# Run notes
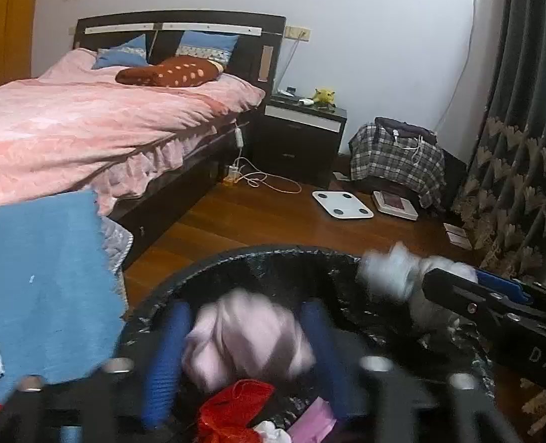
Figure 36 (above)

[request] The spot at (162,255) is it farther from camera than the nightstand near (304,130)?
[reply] no
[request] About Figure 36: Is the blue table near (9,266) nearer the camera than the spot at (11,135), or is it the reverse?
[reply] the blue table near (9,266)
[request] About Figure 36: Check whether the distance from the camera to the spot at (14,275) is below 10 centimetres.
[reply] no
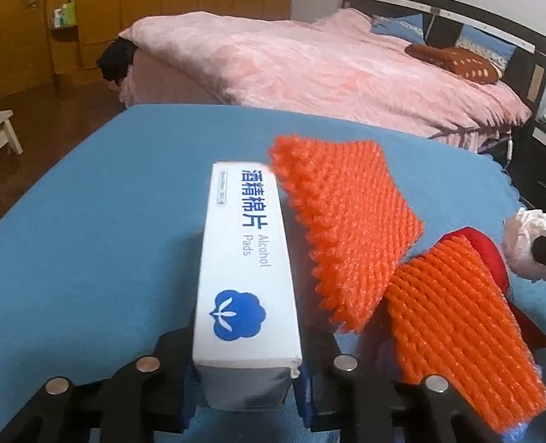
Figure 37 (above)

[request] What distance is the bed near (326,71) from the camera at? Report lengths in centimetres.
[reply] roughly 58.9 centimetres
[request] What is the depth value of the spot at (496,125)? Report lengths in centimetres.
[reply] roughly 102.0 centimetres
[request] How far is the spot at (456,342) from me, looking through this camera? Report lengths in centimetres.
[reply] roughly 11.7 centimetres
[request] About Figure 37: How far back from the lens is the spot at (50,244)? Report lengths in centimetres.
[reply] roughly 19.0 centimetres
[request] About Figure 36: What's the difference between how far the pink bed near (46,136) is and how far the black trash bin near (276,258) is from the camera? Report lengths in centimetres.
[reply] roughly 23.7 centimetres
